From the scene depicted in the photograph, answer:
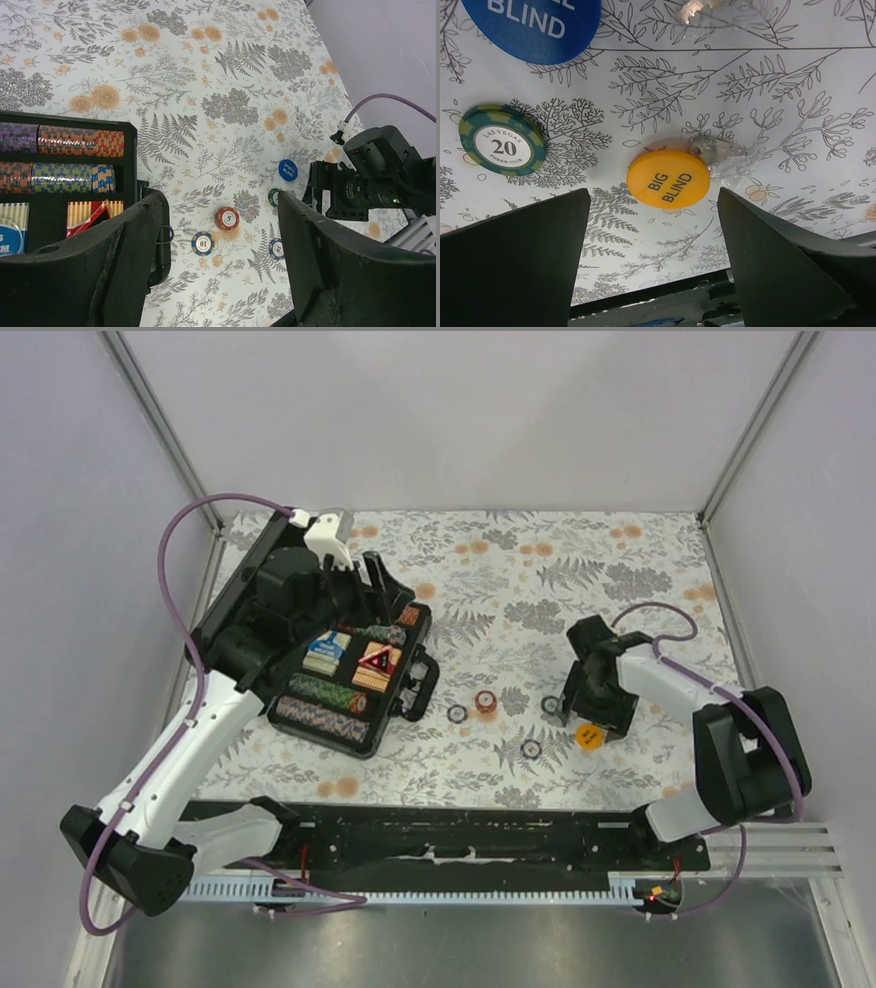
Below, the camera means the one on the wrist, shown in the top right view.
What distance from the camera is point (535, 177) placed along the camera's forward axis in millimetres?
157

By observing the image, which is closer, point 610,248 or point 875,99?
point 875,99

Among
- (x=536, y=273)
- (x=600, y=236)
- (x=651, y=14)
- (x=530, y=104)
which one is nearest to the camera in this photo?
(x=536, y=273)

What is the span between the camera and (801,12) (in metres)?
0.105

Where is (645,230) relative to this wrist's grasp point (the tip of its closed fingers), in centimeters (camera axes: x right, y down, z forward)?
(-0.6, 3.1, 4.8)

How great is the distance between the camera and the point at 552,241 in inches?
3.63

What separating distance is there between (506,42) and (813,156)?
16.7cm

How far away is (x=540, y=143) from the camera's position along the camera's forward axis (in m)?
0.133

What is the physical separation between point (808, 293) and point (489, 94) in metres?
0.142

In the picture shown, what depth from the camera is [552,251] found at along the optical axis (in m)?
0.093

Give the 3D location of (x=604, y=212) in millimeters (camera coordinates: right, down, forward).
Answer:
(-36, 32, 181)

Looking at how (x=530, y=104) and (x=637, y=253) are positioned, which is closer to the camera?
(x=530, y=104)

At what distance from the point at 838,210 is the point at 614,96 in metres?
0.180

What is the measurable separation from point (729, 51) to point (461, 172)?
0.157 metres

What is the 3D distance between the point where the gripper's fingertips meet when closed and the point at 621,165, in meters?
0.025

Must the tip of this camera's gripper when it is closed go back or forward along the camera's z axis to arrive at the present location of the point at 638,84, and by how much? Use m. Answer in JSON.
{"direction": "back", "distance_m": 0.027}

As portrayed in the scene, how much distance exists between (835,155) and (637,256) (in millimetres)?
160

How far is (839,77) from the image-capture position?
12.4 cm

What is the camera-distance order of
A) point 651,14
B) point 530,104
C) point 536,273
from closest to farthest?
1. point 536,273
2. point 651,14
3. point 530,104

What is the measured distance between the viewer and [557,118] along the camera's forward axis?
0.431 feet

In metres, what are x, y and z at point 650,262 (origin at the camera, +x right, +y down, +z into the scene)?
(-0.006, 0.085, 0.230)

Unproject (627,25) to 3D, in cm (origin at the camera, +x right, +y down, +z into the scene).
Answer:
(-1.2, -5.5, 10.5)

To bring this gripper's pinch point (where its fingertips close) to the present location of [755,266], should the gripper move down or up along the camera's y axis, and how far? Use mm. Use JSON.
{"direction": "down", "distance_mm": 20}

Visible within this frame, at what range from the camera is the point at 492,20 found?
0.322 feet

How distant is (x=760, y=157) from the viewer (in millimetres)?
156

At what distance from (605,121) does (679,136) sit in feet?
0.128

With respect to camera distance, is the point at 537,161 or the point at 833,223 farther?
the point at 833,223
